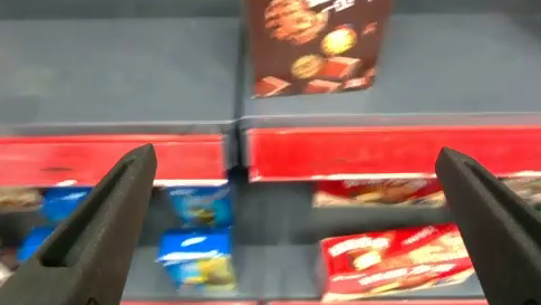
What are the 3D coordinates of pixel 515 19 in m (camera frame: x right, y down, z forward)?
(0.216, -0.117, 0.324)

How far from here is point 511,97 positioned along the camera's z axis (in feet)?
0.867

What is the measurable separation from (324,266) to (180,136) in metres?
0.353

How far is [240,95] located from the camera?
26.6 centimetres

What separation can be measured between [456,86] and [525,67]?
0.206 feet

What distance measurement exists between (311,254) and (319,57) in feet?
1.394

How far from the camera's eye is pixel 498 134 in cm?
25.6

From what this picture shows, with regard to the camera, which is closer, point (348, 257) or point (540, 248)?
point (540, 248)

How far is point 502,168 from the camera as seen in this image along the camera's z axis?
0.878 feet

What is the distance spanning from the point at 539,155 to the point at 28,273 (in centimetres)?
30.7

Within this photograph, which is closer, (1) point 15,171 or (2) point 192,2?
(1) point 15,171

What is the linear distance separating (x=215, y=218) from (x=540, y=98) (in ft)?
1.421

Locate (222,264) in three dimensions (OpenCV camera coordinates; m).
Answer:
(-0.064, 0.149, 0.485)

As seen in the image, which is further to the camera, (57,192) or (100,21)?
(57,192)

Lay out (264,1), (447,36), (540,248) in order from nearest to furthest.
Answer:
(540,248) < (264,1) < (447,36)

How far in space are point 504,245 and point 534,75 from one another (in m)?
0.254

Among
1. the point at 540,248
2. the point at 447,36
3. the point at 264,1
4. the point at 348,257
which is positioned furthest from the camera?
the point at 348,257

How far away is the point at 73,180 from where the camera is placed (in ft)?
0.829

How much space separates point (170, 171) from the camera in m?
0.250

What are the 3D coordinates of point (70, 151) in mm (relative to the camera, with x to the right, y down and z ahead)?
(-130, -1, 240)

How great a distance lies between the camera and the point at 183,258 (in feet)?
1.529

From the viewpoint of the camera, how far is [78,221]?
85 millimetres

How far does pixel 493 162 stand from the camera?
266mm
